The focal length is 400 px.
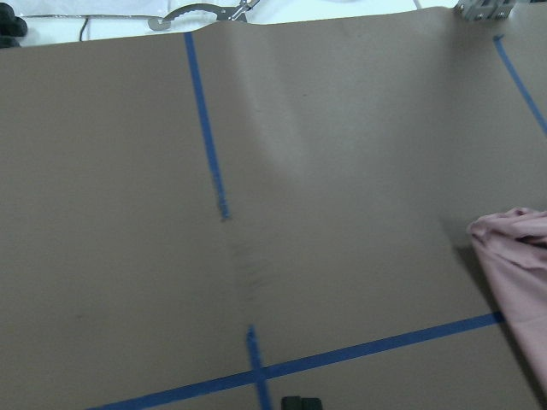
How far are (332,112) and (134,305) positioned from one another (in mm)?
296

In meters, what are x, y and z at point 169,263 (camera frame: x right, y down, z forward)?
(-0.099, 0.053, 0.377)

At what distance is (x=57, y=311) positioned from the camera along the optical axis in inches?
13.87

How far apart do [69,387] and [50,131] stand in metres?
0.26

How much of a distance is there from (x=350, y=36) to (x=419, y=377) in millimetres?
405

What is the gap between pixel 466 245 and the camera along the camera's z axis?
40.6 centimetres

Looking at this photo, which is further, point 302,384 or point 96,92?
point 96,92

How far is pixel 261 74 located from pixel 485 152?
0.27 metres

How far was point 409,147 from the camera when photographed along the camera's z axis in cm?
45.0

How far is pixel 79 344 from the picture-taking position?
34.3 cm

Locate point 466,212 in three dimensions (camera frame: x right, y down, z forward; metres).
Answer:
(0.204, 0.005, 0.422)

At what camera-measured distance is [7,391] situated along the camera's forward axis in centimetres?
32.5

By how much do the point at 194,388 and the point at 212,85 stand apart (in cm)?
32.1

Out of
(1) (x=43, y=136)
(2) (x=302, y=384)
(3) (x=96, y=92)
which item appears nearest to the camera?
(2) (x=302, y=384)

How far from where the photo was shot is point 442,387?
13.77 inches

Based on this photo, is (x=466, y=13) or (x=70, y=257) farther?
(x=466, y=13)

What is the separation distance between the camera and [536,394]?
13.89 inches

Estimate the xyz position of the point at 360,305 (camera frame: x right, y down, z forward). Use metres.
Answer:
(0.081, 0.092, 0.374)

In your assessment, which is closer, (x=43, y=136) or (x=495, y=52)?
(x=43, y=136)

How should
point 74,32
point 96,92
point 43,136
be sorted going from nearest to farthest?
point 43,136 → point 96,92 → point 74,32

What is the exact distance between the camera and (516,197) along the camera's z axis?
43.4 centimetres

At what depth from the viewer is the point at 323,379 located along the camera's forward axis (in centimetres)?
34.6

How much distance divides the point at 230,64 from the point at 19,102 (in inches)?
9.39
